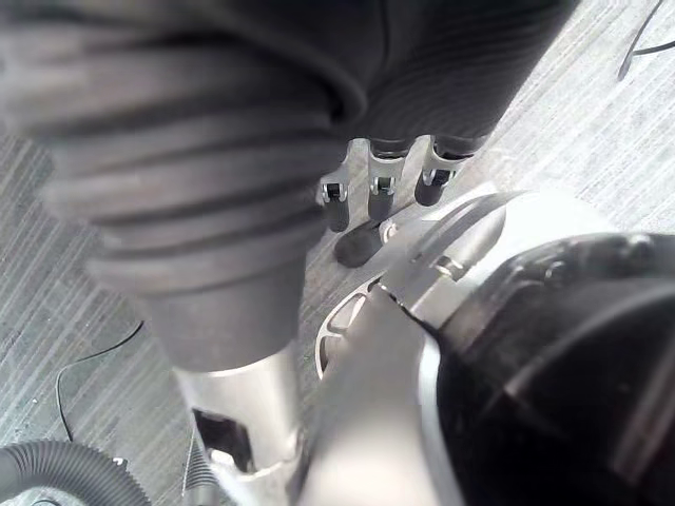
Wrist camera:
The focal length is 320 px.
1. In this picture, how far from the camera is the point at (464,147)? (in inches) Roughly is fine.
5 inches
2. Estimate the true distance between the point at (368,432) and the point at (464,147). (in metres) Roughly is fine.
0.12 metres
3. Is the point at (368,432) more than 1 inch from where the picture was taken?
Yes
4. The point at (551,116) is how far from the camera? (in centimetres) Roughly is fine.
49 centimetres
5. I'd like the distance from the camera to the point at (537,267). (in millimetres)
90 millimetres
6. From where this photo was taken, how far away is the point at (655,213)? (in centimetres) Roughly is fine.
50 centimetres
